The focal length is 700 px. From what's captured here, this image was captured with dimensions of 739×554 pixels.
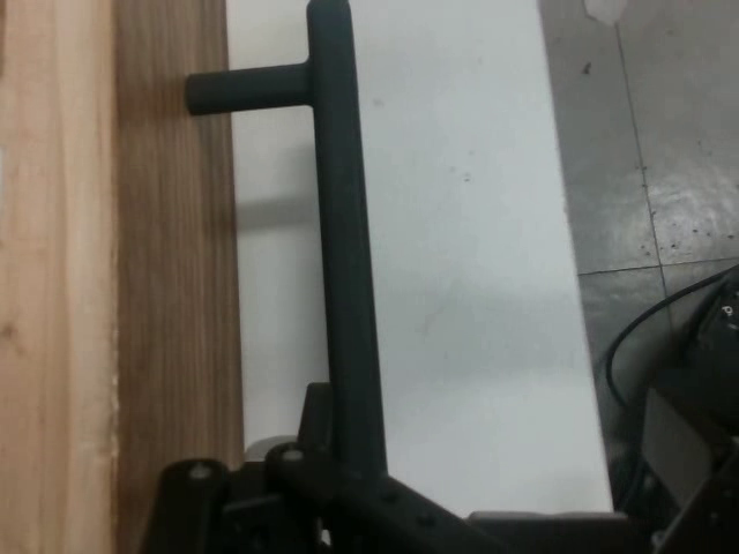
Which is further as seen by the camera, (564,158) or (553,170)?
(564,158)

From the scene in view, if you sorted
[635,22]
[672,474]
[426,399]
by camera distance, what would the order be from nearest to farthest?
[672,474] → [426,399] → [635,22]

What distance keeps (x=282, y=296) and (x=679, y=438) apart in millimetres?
172

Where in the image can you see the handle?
(348, 290)

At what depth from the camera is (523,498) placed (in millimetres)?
259

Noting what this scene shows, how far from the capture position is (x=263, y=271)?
28.9cm

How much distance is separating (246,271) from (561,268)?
128 mm

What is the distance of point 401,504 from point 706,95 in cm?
93.3

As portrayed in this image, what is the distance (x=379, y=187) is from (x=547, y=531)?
0.201m

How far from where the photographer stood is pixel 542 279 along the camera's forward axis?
0.275 meters

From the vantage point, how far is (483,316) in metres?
0.274

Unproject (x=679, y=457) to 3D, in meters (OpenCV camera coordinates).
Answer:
(0.066, 0.039, 0.151)

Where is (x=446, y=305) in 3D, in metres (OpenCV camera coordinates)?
(0.030, 0.012, 0.277)

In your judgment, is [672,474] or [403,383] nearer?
[672,474]

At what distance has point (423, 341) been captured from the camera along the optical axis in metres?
0.276

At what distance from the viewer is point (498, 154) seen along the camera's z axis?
0.288 metres

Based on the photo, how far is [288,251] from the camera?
0.951 feet

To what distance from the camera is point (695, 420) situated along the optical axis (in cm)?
14.7
